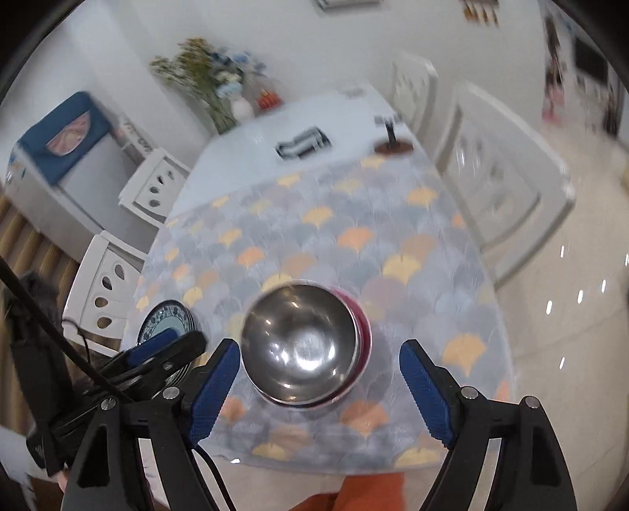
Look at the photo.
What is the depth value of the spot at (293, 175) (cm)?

I'd estimate 51.8 cm.

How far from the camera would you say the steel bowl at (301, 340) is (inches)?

The depth is 9.4 in.

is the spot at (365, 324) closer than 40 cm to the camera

Yes

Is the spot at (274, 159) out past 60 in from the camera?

No

